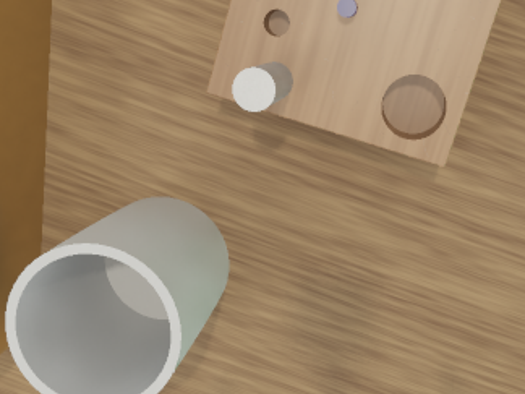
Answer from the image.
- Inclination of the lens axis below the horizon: 76°
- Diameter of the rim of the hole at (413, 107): 3.0 cm
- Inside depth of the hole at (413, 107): 2.6 cm
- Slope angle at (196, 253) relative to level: 89°
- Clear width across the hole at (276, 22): 1.2 cm
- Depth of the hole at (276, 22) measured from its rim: 1.7 cm
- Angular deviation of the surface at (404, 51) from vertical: 90°
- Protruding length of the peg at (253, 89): 5.9 cm
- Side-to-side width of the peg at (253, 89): 1.7 cm
